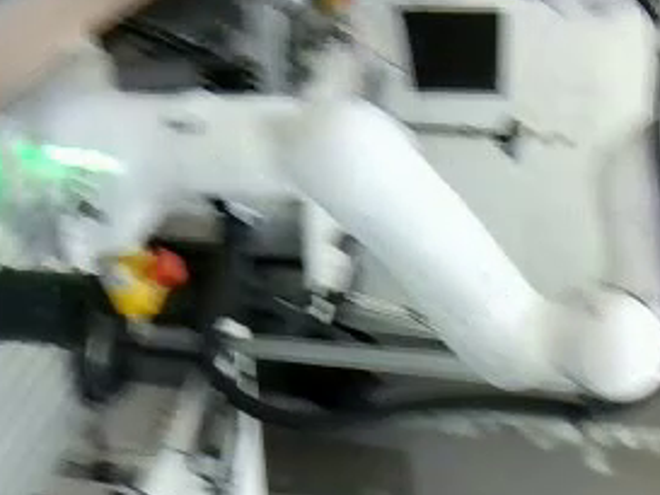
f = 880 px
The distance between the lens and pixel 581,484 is 3.40 m.
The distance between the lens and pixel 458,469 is 3.55 m.
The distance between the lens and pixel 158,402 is 1.27 m.
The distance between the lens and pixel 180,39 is 1.58 m.
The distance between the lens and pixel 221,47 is 2.06 m.
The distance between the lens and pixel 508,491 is 3.42 m.
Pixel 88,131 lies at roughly 0.94 m from the camera.
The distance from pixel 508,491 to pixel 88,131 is 2.90 m.
